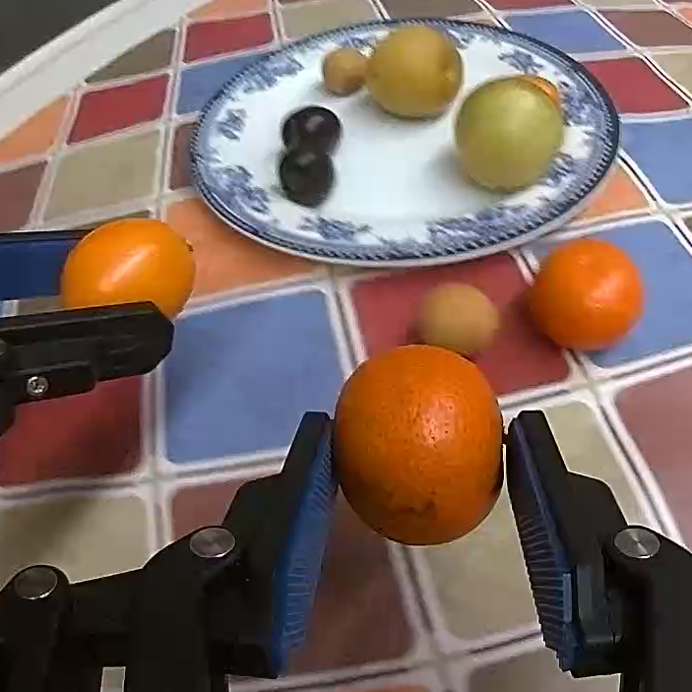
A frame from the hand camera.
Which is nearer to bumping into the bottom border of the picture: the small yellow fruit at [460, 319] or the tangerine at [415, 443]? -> the tangerine
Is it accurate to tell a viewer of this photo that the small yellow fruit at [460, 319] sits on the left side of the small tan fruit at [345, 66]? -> no
